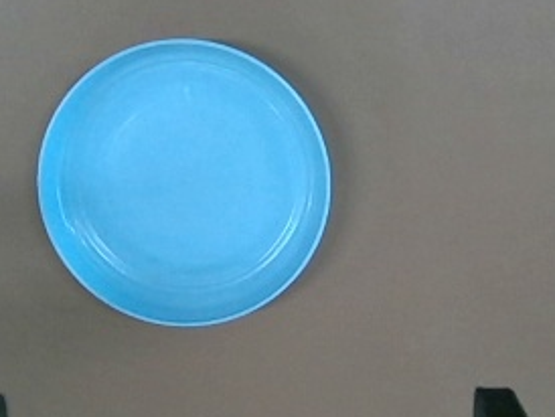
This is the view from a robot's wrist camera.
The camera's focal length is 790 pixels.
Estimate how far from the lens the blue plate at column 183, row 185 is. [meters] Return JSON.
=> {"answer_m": 0.551}
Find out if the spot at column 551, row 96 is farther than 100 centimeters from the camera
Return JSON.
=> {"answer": false}
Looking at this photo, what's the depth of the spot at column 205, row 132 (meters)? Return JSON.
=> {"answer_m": 0.542}
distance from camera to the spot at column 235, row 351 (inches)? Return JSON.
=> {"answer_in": 23.0}
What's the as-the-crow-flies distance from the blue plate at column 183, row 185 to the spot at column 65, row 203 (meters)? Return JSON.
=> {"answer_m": 0.081}
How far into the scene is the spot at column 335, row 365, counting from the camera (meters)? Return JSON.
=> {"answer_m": 0.586}
